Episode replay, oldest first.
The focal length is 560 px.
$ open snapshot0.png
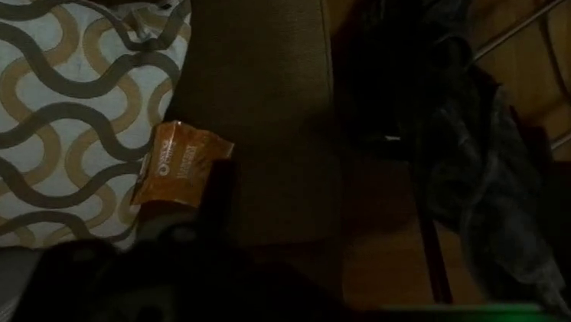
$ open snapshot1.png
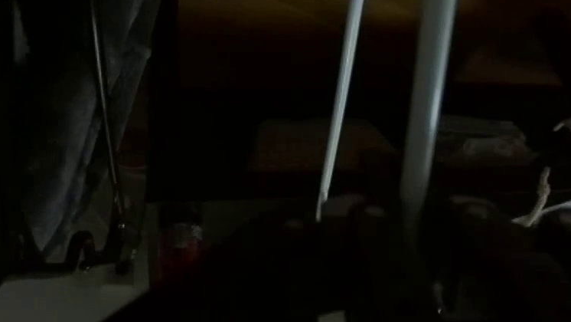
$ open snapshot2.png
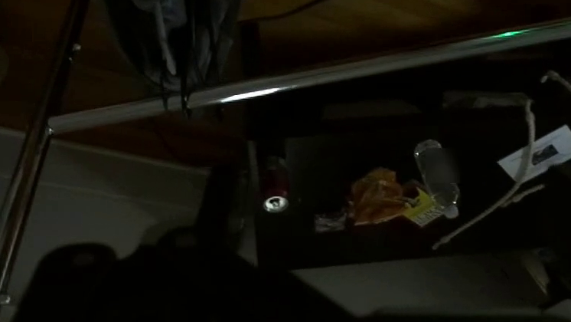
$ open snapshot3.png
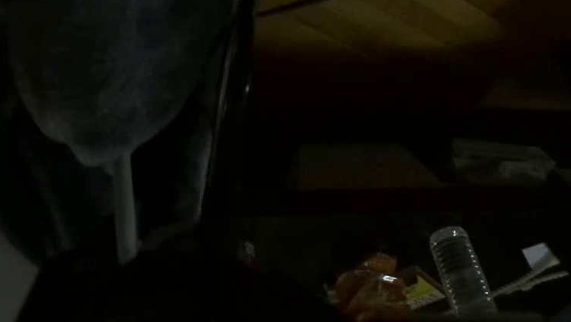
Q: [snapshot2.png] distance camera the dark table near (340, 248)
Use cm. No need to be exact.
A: Approx. 154 centimetres.
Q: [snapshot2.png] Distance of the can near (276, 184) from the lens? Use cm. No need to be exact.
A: Approx. 120 centimetres.
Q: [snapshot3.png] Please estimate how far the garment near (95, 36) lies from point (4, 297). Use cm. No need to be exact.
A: Approx. 116 centimetres.
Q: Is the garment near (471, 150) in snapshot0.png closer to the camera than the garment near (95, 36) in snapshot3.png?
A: No.
